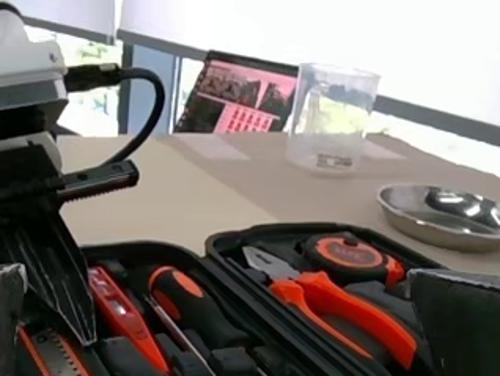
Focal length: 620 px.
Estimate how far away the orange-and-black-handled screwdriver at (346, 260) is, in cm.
41.3
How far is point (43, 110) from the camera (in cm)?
27.1
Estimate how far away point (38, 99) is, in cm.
26.1
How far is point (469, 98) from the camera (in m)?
0.896
